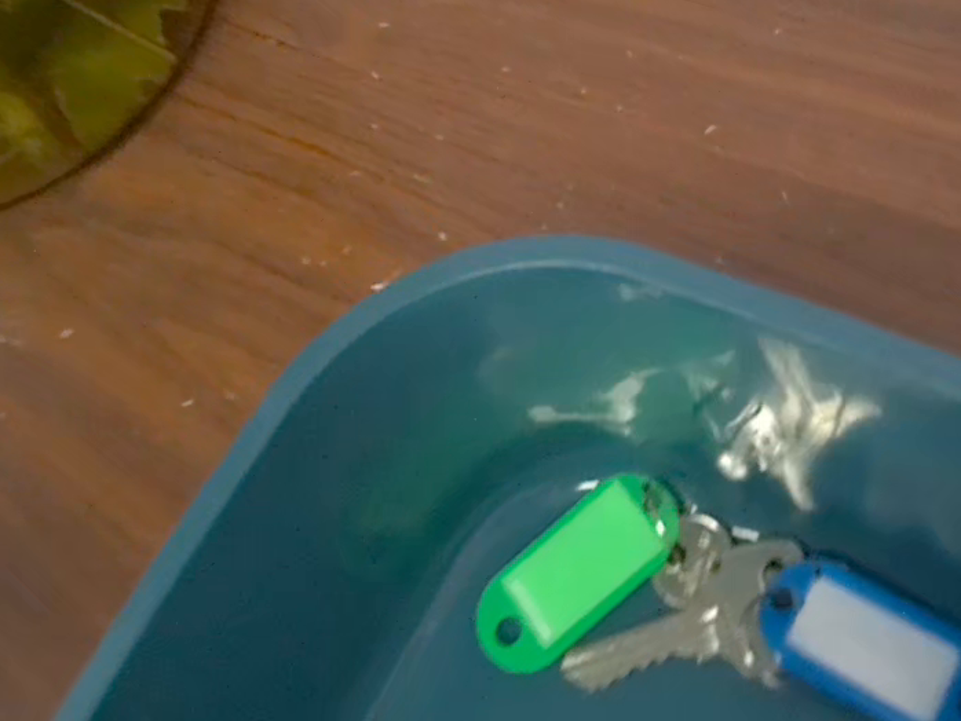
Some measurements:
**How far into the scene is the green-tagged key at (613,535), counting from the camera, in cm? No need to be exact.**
20cm

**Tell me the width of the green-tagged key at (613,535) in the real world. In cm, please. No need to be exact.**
2cm

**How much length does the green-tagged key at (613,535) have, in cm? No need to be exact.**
5cm

